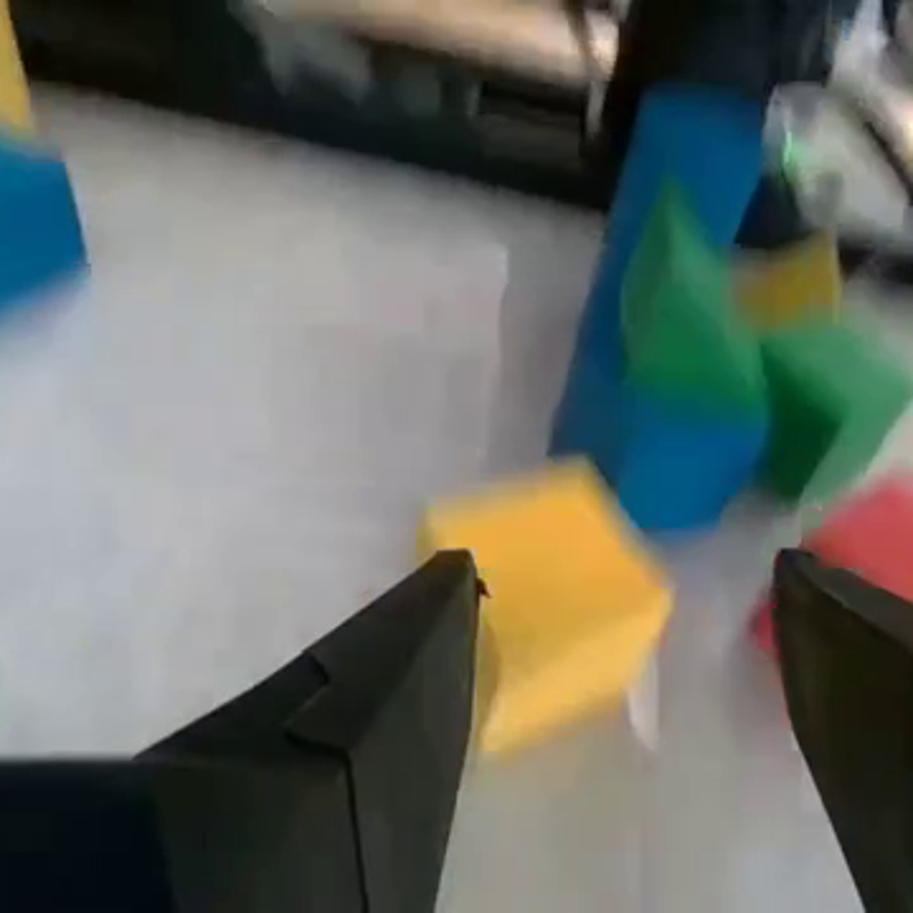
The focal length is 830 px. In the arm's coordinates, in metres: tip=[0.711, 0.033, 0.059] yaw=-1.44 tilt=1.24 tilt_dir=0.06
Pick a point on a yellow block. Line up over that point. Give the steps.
Yellow block: pixel (551, 597)
Going straight down, the gripper lands at: (576, 695)
Offset right in the image ≈ -0.006 m
Offset up in the image ≈ 0.010 m
Image right, in the arm's axes = (cos(yaw), sin(yaw)) = (cos(-1.44), sin(-1.44)) = (0.130, -0.991)
Image up, in the arm's axes = (-sin(yaw), cos(yaw)) = (0.991, 0.130)
Move = offset right × image right + offset up × image up = -0.006 × (0.130, -0.991) + 0.010 × (0.991, 0.130) = (0.009, 0.007) m
Goal = tip + move = (0.711, 0.033) + (0.009, 0.007) = (0.720, 0.040) m
Length of the move = √(0.009² + 0.007²) = 0.011 m
Lined up before the move (within 0.02 m)? 0.011 < 0.02, so yes
